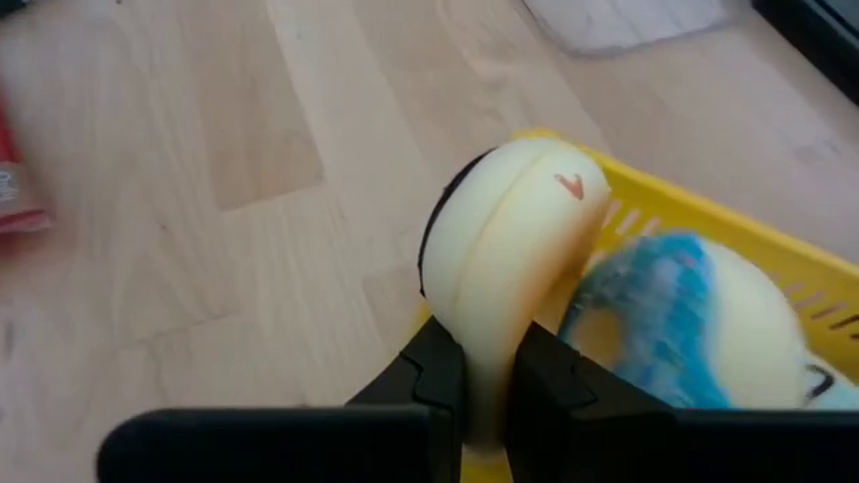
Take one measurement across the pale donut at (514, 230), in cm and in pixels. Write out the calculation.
Real size ≈ 2.5 cm
Edges: (423, 249), (540, 303)
Apparent size = √((540 - 423)² + (303 - 249)²) = 129 px
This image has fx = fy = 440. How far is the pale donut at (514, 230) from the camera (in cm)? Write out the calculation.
Depth = focal length × real size / apparent size = 440 × 2.5 / 129 = 8.5 cm
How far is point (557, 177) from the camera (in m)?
0.087
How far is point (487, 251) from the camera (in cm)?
7.9
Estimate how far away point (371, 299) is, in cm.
17.6
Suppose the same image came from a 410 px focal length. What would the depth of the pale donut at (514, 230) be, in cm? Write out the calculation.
Depth = focal length × real size / apparent size = 410 × 2.5 / 129 = 7.9 cm
